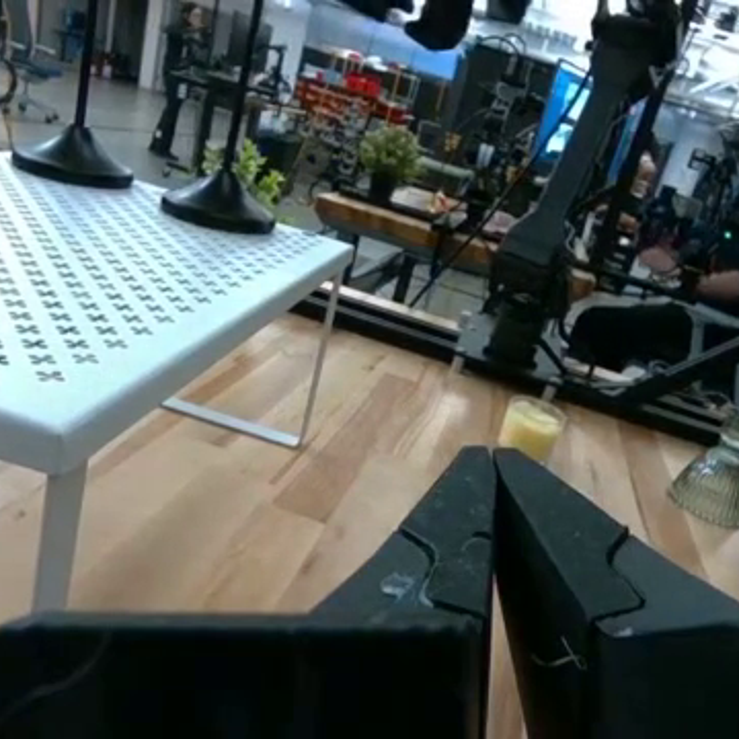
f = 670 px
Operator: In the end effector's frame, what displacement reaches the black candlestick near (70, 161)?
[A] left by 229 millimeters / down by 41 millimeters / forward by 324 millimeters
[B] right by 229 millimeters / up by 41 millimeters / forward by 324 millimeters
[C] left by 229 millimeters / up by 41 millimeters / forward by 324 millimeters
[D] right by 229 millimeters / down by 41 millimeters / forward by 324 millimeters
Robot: C
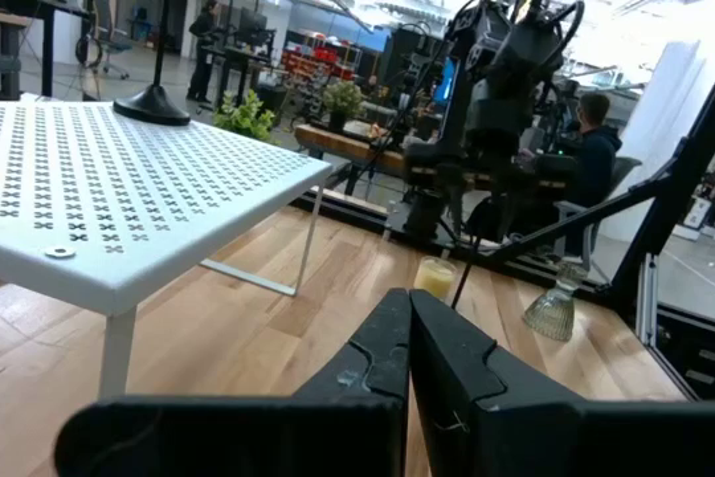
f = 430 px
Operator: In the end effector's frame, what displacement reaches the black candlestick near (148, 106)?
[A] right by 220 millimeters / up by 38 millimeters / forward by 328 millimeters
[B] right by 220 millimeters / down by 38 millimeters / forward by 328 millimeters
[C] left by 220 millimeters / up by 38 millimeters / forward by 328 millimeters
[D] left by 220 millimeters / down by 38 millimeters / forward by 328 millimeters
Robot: C
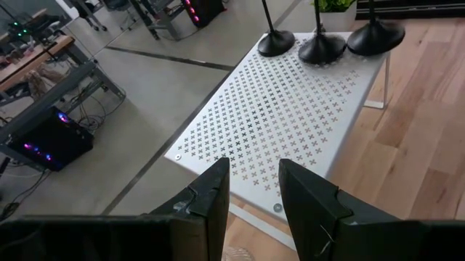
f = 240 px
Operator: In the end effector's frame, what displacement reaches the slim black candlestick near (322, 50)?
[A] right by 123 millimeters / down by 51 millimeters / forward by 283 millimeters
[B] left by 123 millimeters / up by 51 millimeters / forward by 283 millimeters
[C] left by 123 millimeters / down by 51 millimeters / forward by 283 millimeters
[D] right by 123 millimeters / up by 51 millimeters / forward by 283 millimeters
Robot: D
